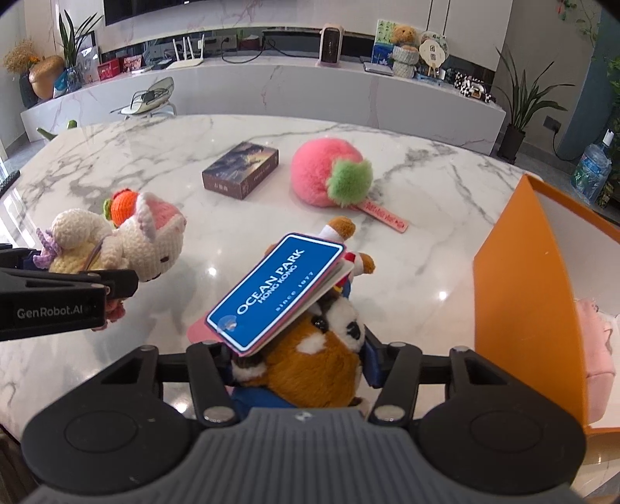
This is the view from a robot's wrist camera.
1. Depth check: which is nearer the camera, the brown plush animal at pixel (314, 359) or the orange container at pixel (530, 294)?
The brown plush animal is closest.
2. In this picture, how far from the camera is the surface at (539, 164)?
I'd say 145.5 centimeters.
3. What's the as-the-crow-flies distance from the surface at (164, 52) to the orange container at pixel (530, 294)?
Best guess: 198.5 centimeters.
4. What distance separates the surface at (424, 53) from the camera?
The depth is 113.2 centimeters.
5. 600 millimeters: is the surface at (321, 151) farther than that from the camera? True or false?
False
